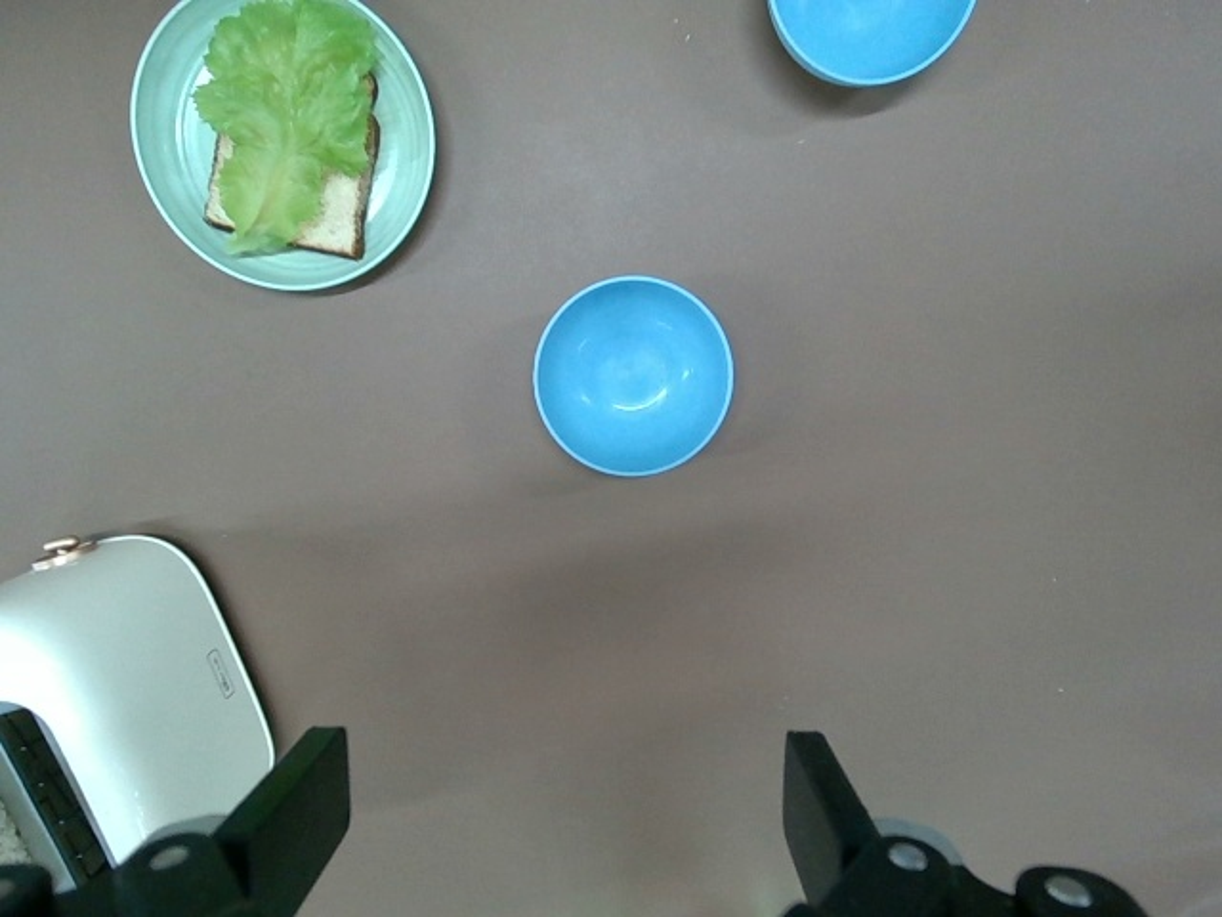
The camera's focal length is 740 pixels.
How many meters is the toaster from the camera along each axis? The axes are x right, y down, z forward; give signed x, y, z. (-0.305, 0.163, 0.463)
